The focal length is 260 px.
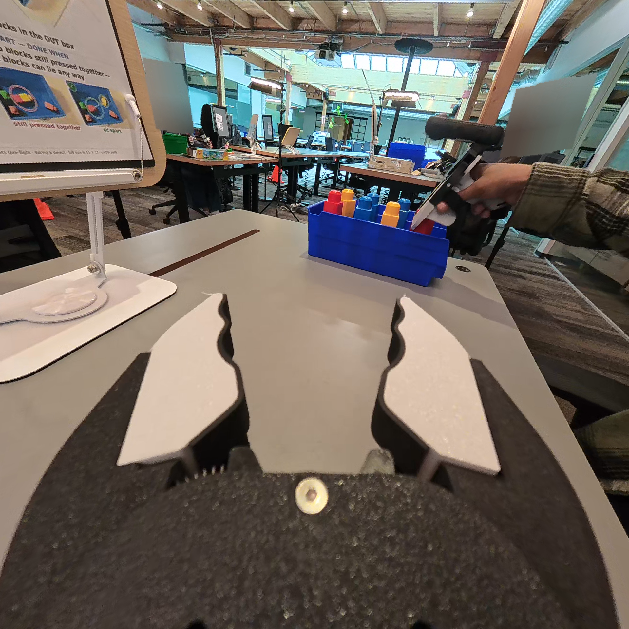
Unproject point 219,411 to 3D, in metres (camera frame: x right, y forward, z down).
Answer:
(-0.025, 0.068, 0.025)

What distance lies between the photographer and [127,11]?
0.30 m

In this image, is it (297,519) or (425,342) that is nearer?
(297,519)

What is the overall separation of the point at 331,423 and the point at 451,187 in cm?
41.6

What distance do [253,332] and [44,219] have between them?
3373mm

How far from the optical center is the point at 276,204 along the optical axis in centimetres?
414.0

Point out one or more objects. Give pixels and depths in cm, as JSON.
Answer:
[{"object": "grey table", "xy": [306, 340], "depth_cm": 34.5}, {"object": "instruction board", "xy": [68, 85], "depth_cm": 26.3}, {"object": "bin", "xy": [374, 245], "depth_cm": 52.3}]

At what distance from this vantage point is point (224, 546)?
4.3 cm

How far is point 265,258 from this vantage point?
21.91 inches

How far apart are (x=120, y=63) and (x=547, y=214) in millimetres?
586

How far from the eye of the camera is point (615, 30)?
3204 millimetres

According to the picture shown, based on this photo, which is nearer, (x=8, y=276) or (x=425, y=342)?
(x=425, y=342)

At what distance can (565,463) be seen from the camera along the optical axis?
0.799ft

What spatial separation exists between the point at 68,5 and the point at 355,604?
1.549 ft

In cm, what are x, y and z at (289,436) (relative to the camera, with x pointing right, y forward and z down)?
(-2.2, 23.2, 10.8)

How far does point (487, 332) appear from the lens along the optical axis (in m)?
0.42

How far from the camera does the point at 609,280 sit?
9.654 feet

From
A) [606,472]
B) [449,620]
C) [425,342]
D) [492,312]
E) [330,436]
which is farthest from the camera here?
[492,312]
